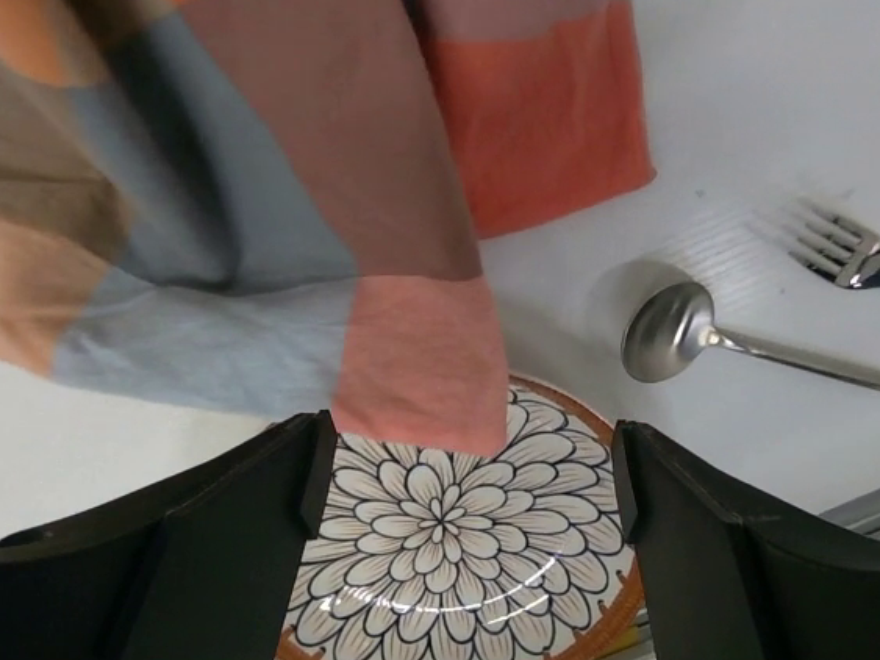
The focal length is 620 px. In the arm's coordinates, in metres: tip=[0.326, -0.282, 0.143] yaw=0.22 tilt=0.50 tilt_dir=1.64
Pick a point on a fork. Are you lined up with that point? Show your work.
Fork: pixel (835, 247)
Where the gripper would land: (462, 342)
Gap right in the picture ≈ 0.166 m
Gap up in the picture ≈ 0.018 m
Picture right, in the arm's axes = (cos(yaw), sin(yaw)) = (cos(0.22), sin(0.22)) = (0.976, 0.218)
Picture up, in the arm's axes = (-sin(yaw), cos(yaw)) = (-0.218, 0.976)
Move = gap right × picture right + gap up × picture up = 0.166 × (0.976, 0.218) + 0.018 × (-0.218, 0.976) = (0.158, 0.054) m
Goal = tip + move = (0.326, -0.282) + (0.158, 0.054) = (0.484, -0.228) m
Distance to move = √(0.158² + 0.054²) = 0.167 m
Lined up (within 0.02 m)? 0.167 ≥ 0.02, so no
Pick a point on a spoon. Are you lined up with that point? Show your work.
Spoon: pixel (672, 327)
Where the gripper would land: (462, 342)
Gap right in the picture ≈ 0.091 m
Gap up in the picture ≈ -0.012 m, after correcting for the viewing angle (in raw pixels, the point is above the landing spot)
Picture right, in the arm's axes = (cos(yaw), sin(yaw)) = (cos(0.22), sin(0.22)) = (0.976, 0.218)
Picture up, in the arm's axes = (-sin(yaw), cos(yaw)) = (-0.218, 0.976)
Move = gap right × picture right + gap up × picture up = 0.091 × (0.976, 0.218) + (-0.012) × (-0.218, 0.976) = (0.091, 0.008) m
Goal = tip + move = (0.326, -0.282) + (0.091, 0.008) = (0.417, -0.274) m
Distance to move = √(0.091² + 0.008²) = 0.091 m
Lined up (within 0.02 m)? 0.091 ≥ 0.02, so no
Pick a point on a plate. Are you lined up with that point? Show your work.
Plate: pixel (465, 581)
Where the gripper would land: (462, 342)
Gap right in the picture ≈ 0.000 m
Gap up in the picture ≈ -0.159 m
Picture right, in the arm's axes = (cos(yaw), sin(yaw)) = (cos(0.22), sin(0.22)) = (0.976, 0.218)
Picture up, in the arm's axes = (-sin(yaw), cos(yaw)) = (-0.218, 0.976)
Move = gap right × picture right + gap up × picture up = 0.000 × (0.976, 0.218) + (-0.159) × (-0.218, 0.976) = (0.035, -0.155) m
Goal = tip + move = (0.326, -0.282) + (0.035, -0.155) = (0.361, -0.437) m
Distance to move = √(0.035² + (-0.155)²) = 0.159 m
Lined up (within 0.02 m)? 0.159 ≥ 0.02, so no
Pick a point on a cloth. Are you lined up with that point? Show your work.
Cloth: pixel (252, 177)
Where the gripper would land: (462, 342)
Gap right in the picture ≈ -0.077 m
Gap up in the picture ≈ 0.049 m
Picture right, in the arm's axes = (cos(yaw), sin(yaw)) = (cos(0.22), sin(0.22)) = (0.976, 0.218)
Picture up, in the arm's axes = (-sin(yaw), cos(yaw)) = (-0.218, 0.976)
Move = gap right × picture right + gap up × picture up = -0.077 × (0.976, 0.218) + 0.049 × (-0.218, 0.976) = (-0.086, 0.031) m
Goal = tip + move = (0.326, -0.282) + (-0.086, 0.031) = (0.240, -0.251) m
Distance to move = √((-0.086)² + 0.031²) = 0.091 m
Lined up (within 0.02 m)? 0.091 ≥ 0.02, so no
